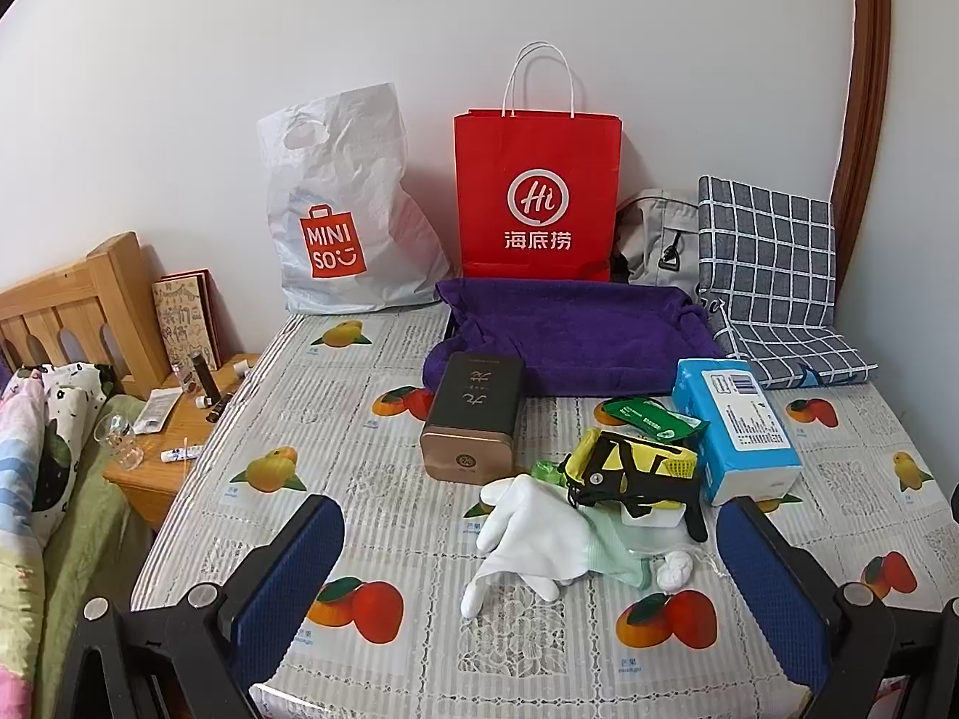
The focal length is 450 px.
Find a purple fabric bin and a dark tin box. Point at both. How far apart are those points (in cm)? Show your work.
Purple fabric bin: pixel (576, 336), depth ≈ 59.0 cm
Dark tin box: pixel (473, 415), depth ≈ 38.8 cm
Difference across the image ≈ 13.9 cm
Depth difference = 59.0 - 38.8 = 20.2 cm
Straight-line distance = √(difference across the image² + depth difference²) = √(13.9² + 20.2²) = 24.5 cm
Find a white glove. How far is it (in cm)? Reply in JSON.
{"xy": [531, 532], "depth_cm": 32.2}
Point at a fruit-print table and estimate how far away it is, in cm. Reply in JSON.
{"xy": [393, 521], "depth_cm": 36.3}
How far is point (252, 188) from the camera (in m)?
0.648
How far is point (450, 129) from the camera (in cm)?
63.0
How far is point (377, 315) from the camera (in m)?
0.621
